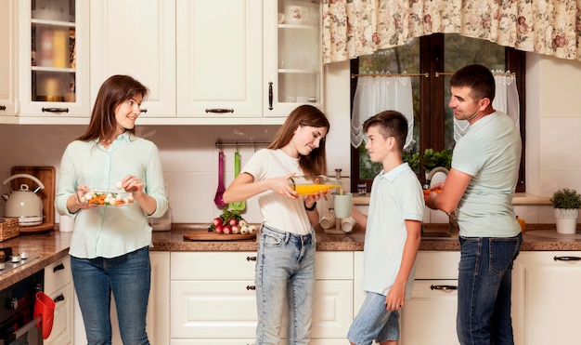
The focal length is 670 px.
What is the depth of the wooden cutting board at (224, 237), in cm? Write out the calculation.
Endpoints: (183, 235), (256, 235)
Physical size ≈ 33.5 cm
Apparent size = 256 - 183 = 73 px
Distance from the camera = focal length × physical size / apparent size = 670 × 33.5 / 73 = 307.5 cm
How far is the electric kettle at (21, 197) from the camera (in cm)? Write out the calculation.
Endpoints: (23, 173), (23, 226)
Physical size ≈ 25.2 cm
Apparent size = 226 - 173 = 53 px
Distance from the camera = focal length × physical size / apparent size = 670 × 25.2 / 53 = 318.6 cm
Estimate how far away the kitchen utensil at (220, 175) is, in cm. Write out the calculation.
Endpoints: (218, 150), (221, 209)
Physical size ≈ 30.4 cm
Apparent size = √((221 - 218)² + (209 - 150)²) = 59 px
Distance from the camera = focal length × physical size / apparent size = 670 × 30.4 / 59 = 345.2 cm
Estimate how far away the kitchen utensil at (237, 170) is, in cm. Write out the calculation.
Endpoints: (239, 151), (232, 210)
Physical size ≈ 31.2 cm
Apparent size = √((239 - 232)² + (210 - 151)²) = 59 px
Distance from the camera = focal length × physical size / apparent size = 670 × 31.2 / 59 = 354.3 cm
